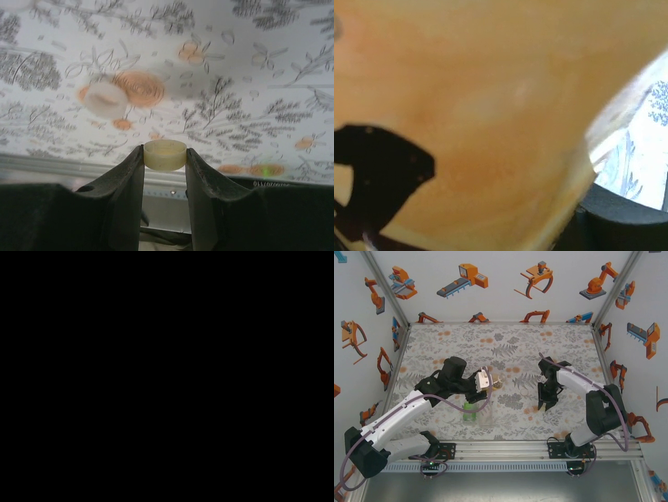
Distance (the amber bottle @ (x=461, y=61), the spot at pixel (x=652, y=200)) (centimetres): 31.2
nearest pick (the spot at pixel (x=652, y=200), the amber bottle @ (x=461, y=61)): amber bottle @ (x=461, y=61)
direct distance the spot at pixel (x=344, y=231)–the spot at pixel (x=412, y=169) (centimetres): 2.3
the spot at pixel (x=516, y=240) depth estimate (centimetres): 7.1
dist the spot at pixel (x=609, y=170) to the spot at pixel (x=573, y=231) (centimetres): 26.1
